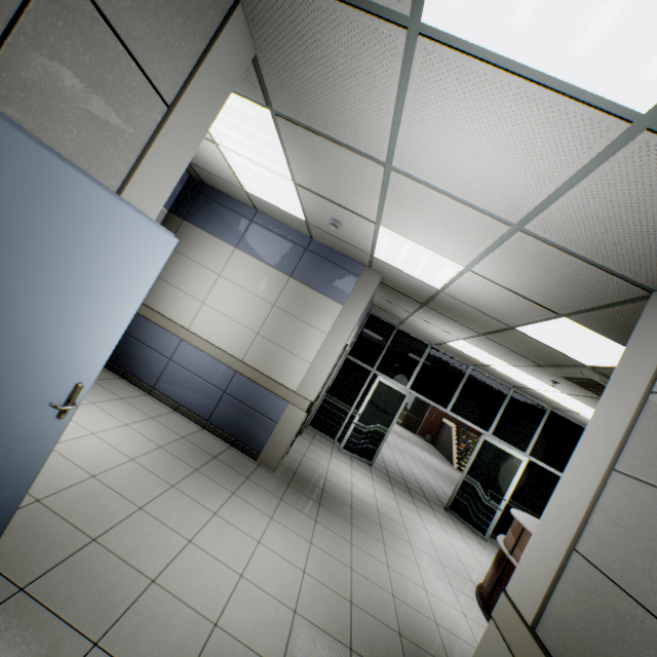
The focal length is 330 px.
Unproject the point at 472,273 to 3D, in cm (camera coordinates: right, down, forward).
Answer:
(145, -55, 330)

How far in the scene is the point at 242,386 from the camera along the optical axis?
4914 mm

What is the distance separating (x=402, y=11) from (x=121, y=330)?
2086 millimetres

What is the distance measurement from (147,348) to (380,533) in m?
4.42

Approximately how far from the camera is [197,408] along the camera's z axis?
4.93 meters

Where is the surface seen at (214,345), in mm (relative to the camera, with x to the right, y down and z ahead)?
(-1729, 256, 4961)

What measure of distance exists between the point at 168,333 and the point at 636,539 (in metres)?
5.36

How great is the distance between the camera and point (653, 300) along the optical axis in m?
2.14

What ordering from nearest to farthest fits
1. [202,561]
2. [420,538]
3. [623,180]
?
[623,180] → [202,561] → [420,538]

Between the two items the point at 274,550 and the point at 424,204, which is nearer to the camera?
the point at 424,204

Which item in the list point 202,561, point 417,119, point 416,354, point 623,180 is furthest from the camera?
point 416,354

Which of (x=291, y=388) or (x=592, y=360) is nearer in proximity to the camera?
(x=592, y=360)

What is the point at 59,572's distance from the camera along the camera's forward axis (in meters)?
1.94

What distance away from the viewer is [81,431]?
3.29m

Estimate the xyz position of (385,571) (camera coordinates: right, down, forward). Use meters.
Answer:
(0.66, 2.82, 3.82)

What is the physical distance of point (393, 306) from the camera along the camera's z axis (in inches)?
254

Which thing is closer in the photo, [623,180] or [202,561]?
[623,180]

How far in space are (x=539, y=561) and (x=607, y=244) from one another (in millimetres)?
1925

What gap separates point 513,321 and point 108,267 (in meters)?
4.04

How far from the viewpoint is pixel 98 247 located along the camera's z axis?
154cm

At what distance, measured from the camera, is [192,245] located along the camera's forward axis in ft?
17.1

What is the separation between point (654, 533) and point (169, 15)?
125 inches

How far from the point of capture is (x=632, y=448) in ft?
5.85
